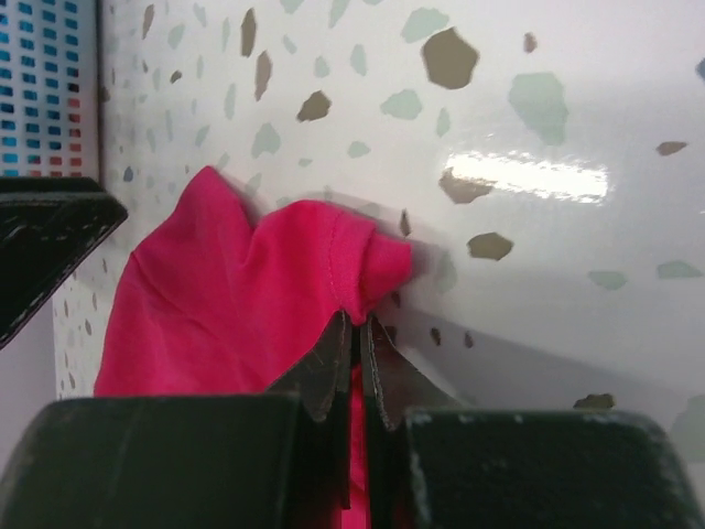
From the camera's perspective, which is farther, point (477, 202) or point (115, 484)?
point (477, 202)

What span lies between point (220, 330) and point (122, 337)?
100mm

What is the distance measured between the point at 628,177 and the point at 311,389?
0.088 metres

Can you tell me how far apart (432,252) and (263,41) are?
0.127 m

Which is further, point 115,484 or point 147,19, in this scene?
point 147,19

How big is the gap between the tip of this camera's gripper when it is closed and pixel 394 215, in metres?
0.040

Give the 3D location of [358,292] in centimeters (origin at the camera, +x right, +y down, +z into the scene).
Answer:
(-0.1, 0.7, 14.0)

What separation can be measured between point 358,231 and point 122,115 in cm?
25.2

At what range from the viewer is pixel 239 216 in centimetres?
19.9

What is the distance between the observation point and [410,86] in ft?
0.464

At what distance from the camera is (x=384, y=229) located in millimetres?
154

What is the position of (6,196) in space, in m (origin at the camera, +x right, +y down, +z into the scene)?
(-0.131, -0.028, 0.158)

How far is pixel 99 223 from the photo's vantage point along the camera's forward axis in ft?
0.594

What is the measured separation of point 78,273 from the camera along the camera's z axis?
418 mm

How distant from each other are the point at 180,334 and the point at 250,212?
3.40 inches

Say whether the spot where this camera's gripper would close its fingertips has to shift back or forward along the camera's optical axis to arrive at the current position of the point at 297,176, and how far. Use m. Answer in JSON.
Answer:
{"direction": "forward", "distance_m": 0.034}

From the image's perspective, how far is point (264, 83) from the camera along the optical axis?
0.193m

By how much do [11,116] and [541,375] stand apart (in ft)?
1.117

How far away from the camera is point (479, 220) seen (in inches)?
5.09

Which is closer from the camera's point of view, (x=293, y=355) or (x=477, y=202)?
(x=477, y=202)

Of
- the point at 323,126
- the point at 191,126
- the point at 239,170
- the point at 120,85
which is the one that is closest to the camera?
the point at 323,126

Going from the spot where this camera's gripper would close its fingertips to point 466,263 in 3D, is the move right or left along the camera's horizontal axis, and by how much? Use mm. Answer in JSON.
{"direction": "right", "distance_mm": 34}

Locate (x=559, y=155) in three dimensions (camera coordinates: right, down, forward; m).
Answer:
(0.052, -0.030, 0.112)

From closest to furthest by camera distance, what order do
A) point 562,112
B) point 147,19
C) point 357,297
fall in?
point 562,112, point 357,297, point 147,19

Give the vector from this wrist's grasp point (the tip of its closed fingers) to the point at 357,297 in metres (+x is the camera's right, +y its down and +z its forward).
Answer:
(0.000, -0.010, -0.009)

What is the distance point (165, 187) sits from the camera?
26.9cm

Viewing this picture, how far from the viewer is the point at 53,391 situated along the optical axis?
54.3cm
